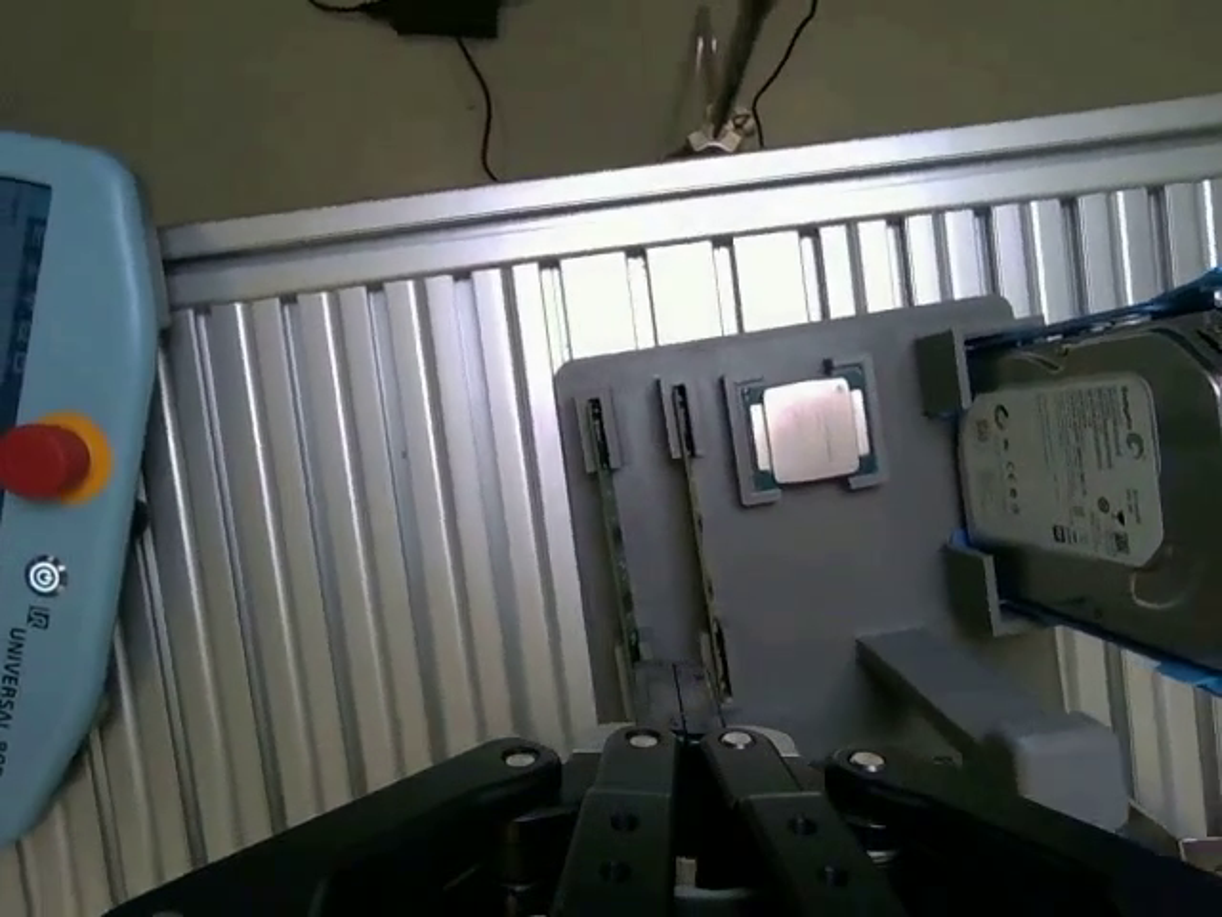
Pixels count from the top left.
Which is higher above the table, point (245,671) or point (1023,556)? point (1023,556)
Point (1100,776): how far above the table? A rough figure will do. about 6 inches
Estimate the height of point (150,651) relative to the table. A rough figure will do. about 0 inches
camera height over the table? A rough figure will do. about 14 inches
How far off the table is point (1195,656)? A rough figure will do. about 5 inches
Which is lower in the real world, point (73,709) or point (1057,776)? point (73,709)
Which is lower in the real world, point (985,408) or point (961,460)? point (961,460)
